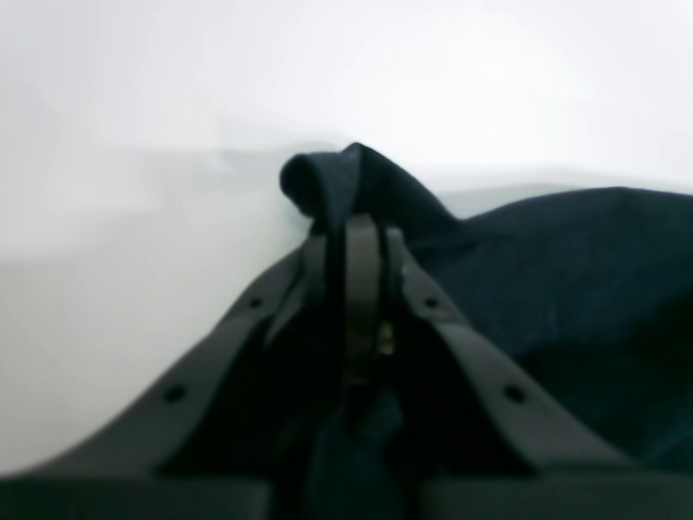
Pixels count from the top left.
From the camera's point of view, is pixel 2,224 more than 0.22 m away?
A: Yes
B: No
B
Using depth, how far is pixel 176,271 from pixel 2,224?
A: 0.082 m
B: 0.048 m
B
What is the distance between the camera and pixel 107,261?
A: 0.187 m
B: 0.066 m
C: 0.111 m
D: 0.315 m
C
What's the straight distance from pixel 107,261 over to pixel 295,51?
A: 0.166 m
B: 0.081 m
B
how far away is pixel 468,46 from the camera in this shot
A: 0.059 m
B: 0.122 m
B
Find the depth of pixel 170,296.
A: 0.362 m
B: 0.114 m
C: 0.203 m
B
More than 0.056 m between the camera and pixel 176,271?
A: Yes
B: No
A
